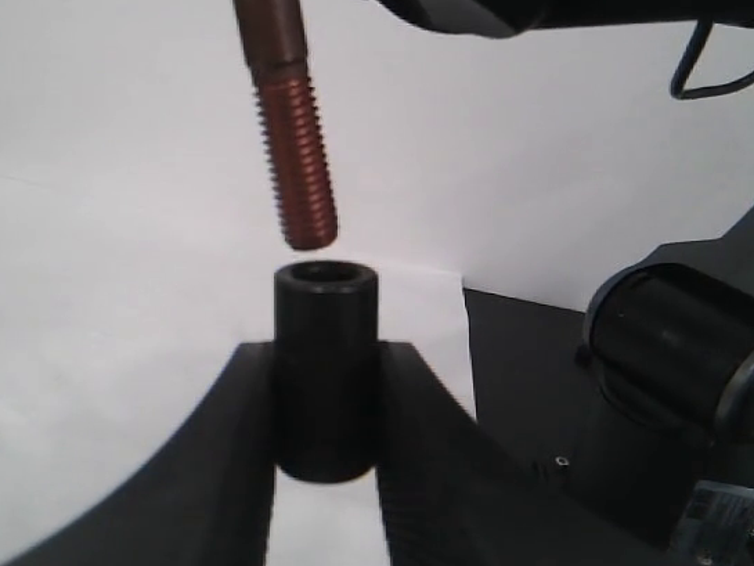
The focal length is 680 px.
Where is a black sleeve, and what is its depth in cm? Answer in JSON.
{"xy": [324, 366], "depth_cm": 10.5}
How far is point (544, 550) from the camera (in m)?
0.061
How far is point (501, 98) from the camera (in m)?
0.657
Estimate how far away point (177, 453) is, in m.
0.081
